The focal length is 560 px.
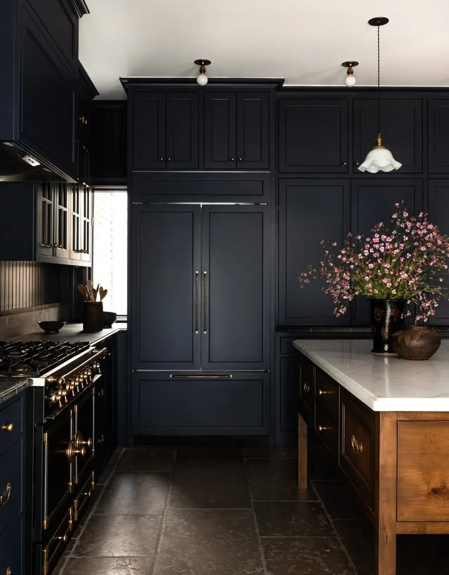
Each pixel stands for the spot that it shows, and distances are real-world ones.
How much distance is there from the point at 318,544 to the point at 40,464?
1393 mm

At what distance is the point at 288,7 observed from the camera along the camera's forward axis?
3125 mm

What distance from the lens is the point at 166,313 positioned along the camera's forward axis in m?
4.32

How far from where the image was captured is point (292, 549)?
8.80ft

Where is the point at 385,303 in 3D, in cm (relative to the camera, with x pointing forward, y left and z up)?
(280, -80, -8)

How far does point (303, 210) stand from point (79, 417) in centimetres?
246

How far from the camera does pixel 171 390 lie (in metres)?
4.31

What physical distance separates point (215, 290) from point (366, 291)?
1.70m

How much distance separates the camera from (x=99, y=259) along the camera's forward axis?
195 inches

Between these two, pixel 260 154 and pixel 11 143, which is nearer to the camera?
pixel 11 143

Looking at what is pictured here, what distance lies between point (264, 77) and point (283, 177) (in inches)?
29.9

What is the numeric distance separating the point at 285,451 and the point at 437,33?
303 cm

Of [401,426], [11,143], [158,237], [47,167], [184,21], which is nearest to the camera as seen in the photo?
[401,426]

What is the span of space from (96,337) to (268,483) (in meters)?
1.44

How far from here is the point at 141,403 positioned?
4312 mm

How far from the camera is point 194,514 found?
3084 mm

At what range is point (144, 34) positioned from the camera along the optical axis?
11.5ft

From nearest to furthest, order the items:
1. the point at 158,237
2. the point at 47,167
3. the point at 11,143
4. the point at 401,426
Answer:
the point at 401,426 → the point at 11,143 → the point at 47,167 → the point at 158,237

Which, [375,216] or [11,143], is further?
[375,216]

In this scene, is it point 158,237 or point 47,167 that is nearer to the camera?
point 47,167

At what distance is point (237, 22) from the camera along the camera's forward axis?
3.33 meters

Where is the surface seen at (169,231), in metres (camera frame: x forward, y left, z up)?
(4.30, 0.42, 0.43)

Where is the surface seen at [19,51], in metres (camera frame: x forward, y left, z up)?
(2.12, 0.78, 0.89)
